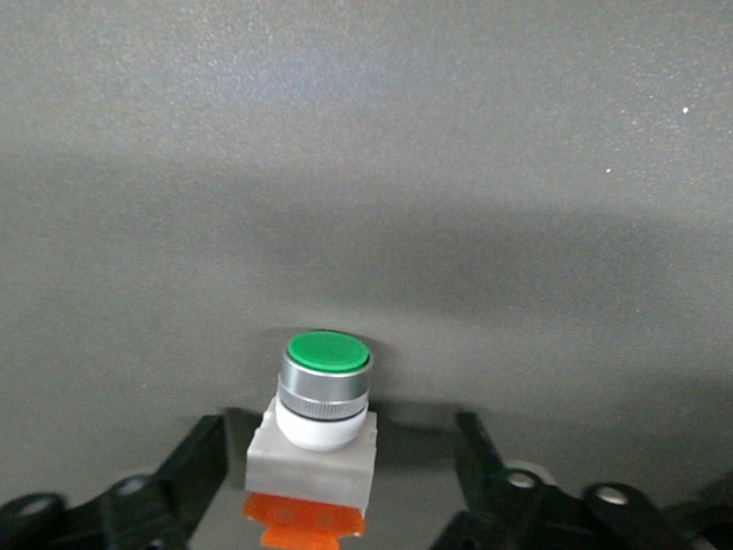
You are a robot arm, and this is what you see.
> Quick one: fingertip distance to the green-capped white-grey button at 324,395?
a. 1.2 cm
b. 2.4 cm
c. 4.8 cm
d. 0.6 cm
c. 4.8 cm
